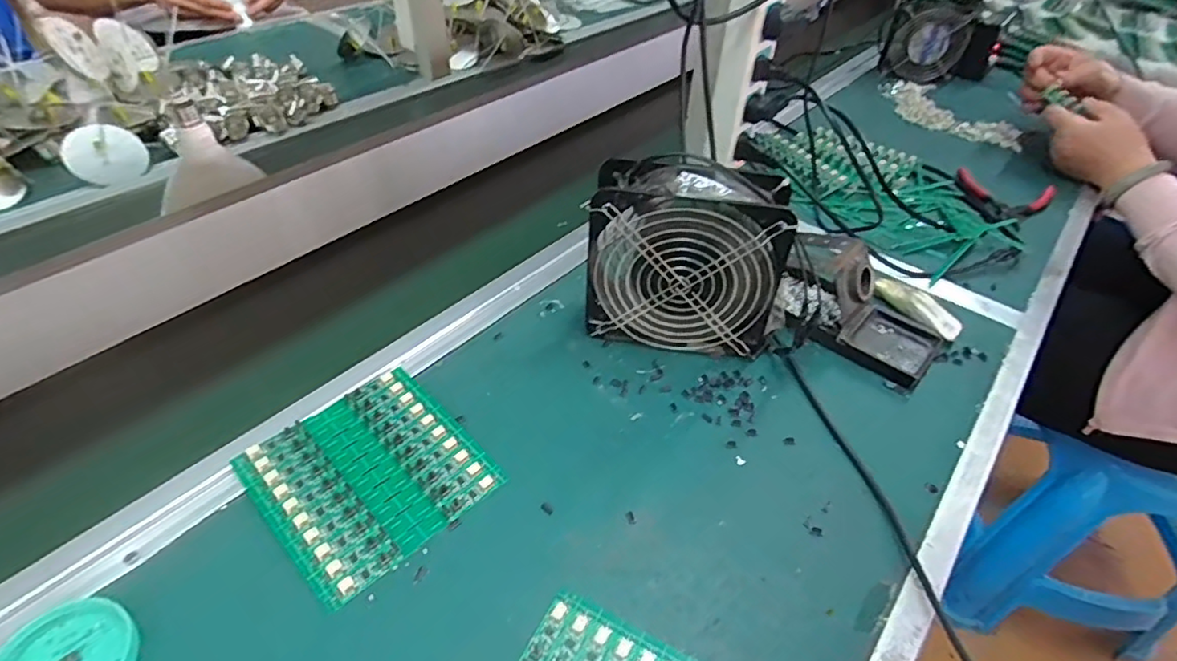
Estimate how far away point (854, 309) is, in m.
0.481
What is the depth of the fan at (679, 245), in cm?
48.0
